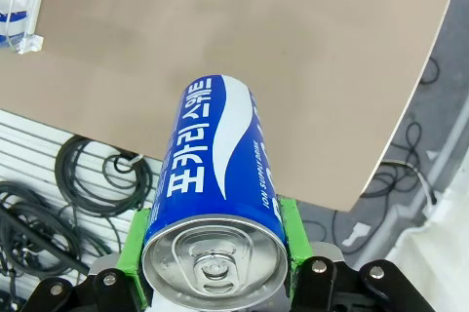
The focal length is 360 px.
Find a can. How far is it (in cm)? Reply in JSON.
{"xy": [215, 255], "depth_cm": 11.7}
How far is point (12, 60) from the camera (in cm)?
39.4
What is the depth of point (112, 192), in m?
0.633
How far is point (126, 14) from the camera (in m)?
0.386
